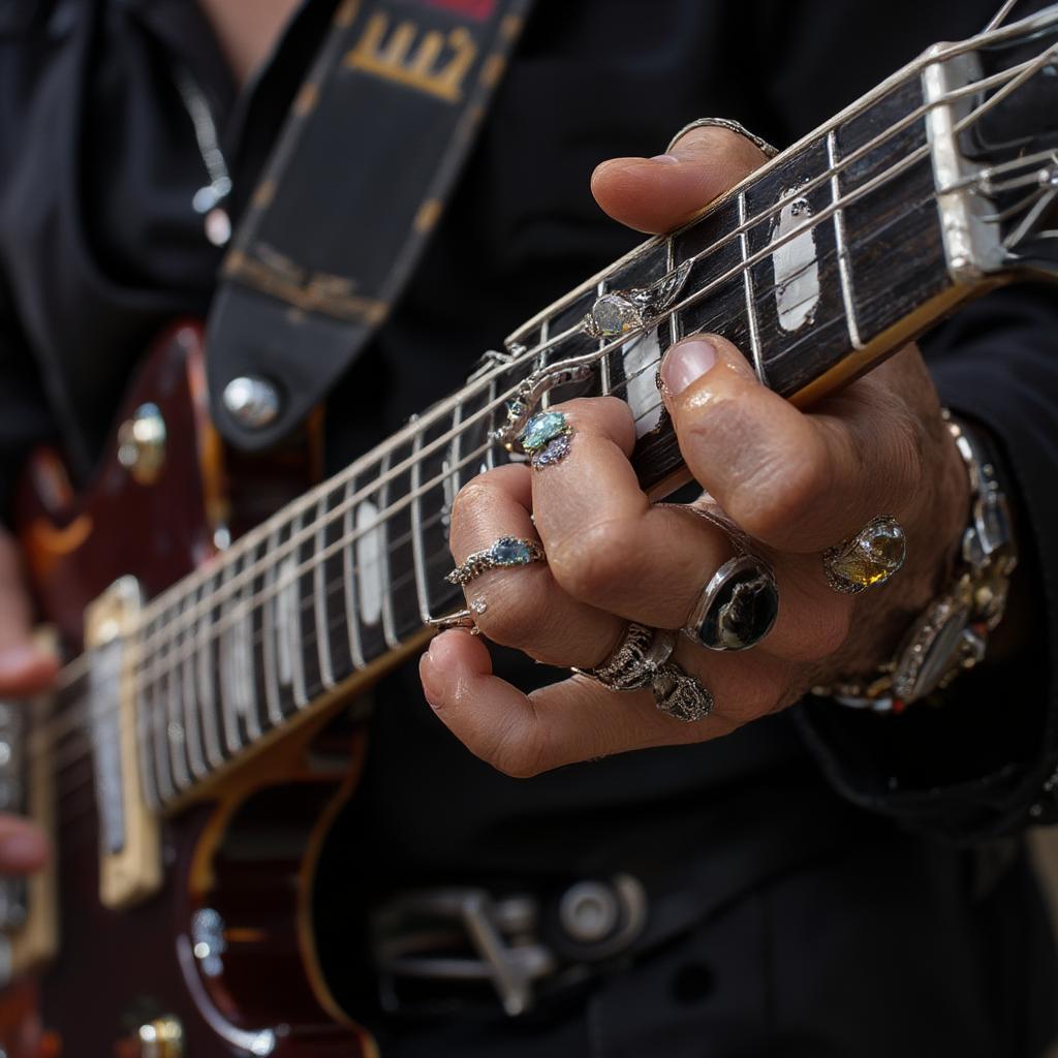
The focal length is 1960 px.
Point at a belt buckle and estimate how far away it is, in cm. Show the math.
Location: (479, 934)
Opposite edges: (376, 934), (554, 954)
Size in the image = sqrt((554 - 376)^2 + (954 - 934)^2) = 179 px
Real size: about 6.2 cm
Distance = focal length * real size / size in the image = 1960 * 6.2 / 179 = 67.9 cm
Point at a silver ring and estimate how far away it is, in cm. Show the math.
Location: (734, 596)
Opposite edges: (730, 650), (738, 526)
Size in the image = sqrt((738 - 730)^2 + (650 - 526)^2) = 124 px
Real size: about 2.7 cm
Distance = focal length * real size / size in the image = 1960 * 2.7 / 124 = 42.7 cm
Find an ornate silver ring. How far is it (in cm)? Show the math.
Location: (724, 126)
Opposite edges: (682, 127), (778, 148)
Size in the image = sqrt((778 - 682)^2 + (148 - 127)^2) = 98 px
Real size: about 2.3 cm
Distance = focal length * real size / size in the image = 1960 * 2.3 / 98 = 46.0 cm
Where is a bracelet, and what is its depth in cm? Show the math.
Location: (956, 605)
Opposite edges: (896, 713), (996, 459)
Size in the image = sqrt((996 - 896)^2 + (713 - 459)^2) = 273 px
Real size: about 7.1 cm
Distance = focal length * real size / size in the image = 1960 * 7.1 / 273 = 51.0 cm
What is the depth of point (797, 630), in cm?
44.9
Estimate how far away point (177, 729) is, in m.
0.684
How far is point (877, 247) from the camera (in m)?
0.413
